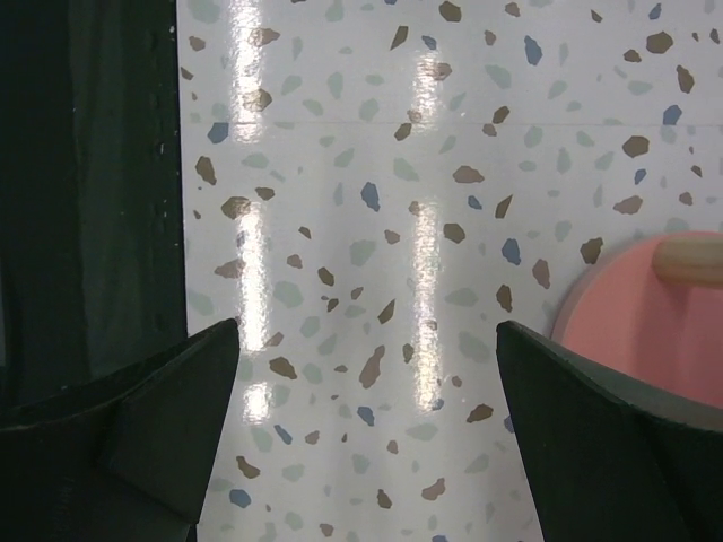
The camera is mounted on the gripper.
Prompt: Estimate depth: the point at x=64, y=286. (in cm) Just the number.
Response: 28.2

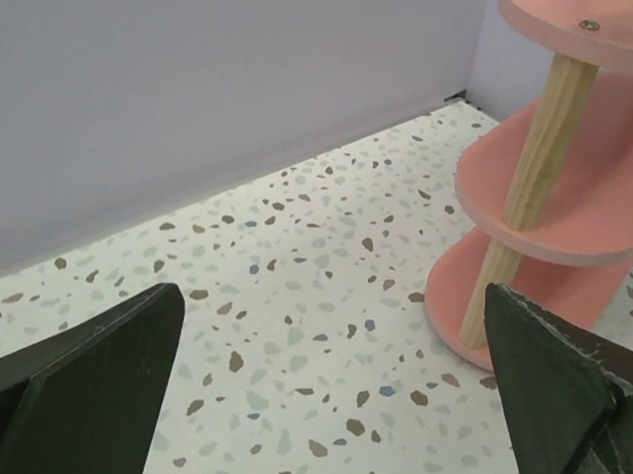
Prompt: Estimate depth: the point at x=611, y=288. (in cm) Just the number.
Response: 58.5

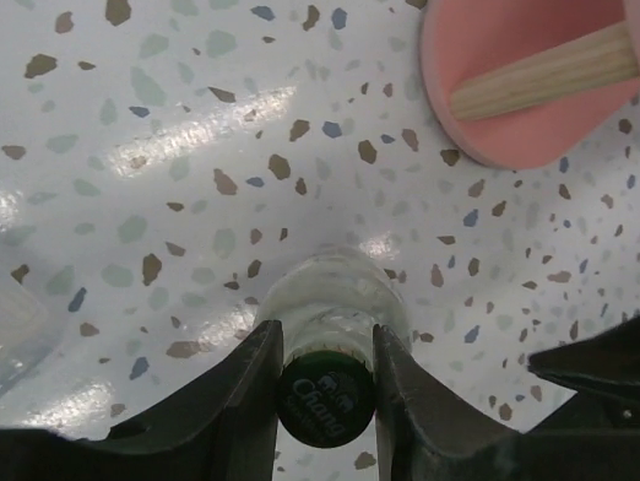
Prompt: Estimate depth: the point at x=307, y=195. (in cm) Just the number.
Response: 35.2

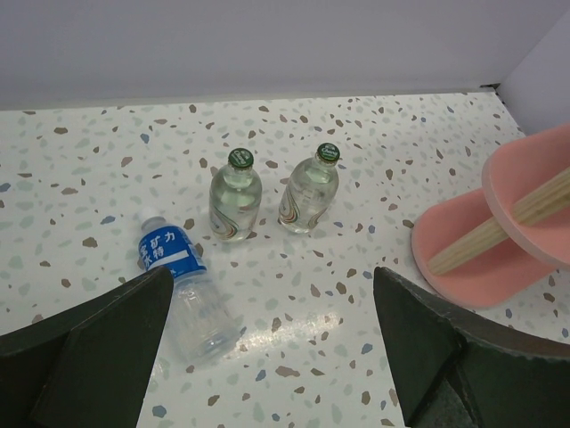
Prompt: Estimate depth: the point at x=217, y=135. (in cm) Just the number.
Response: 59.4

